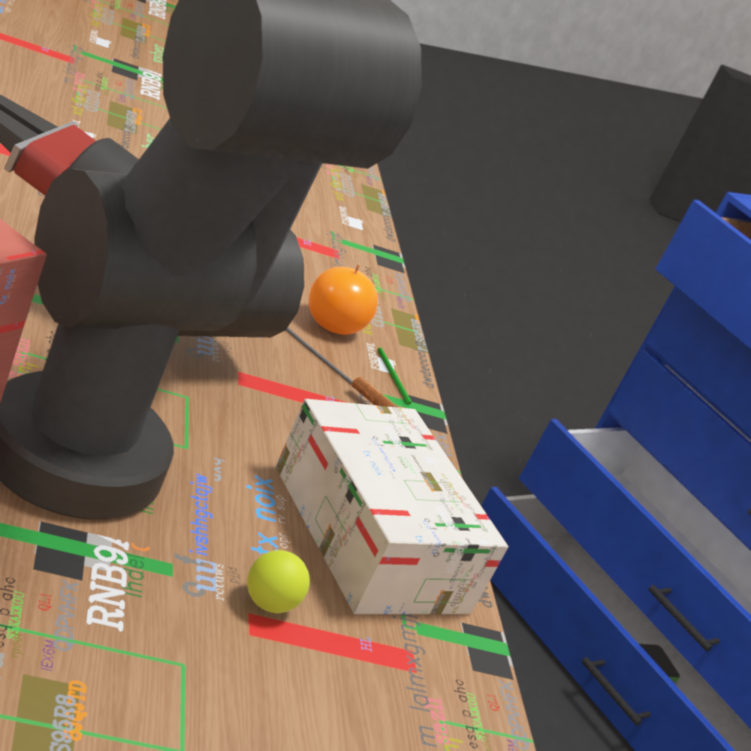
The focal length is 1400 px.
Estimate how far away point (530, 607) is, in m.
2.079
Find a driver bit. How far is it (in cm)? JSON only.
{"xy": [394, 376], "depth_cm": 122.9}
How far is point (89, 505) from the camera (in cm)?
89.5
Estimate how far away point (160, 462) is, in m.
0.929
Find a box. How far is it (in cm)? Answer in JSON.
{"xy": [388, 510], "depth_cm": 93.2}
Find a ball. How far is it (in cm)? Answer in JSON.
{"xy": [278, 581], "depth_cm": 87.6}
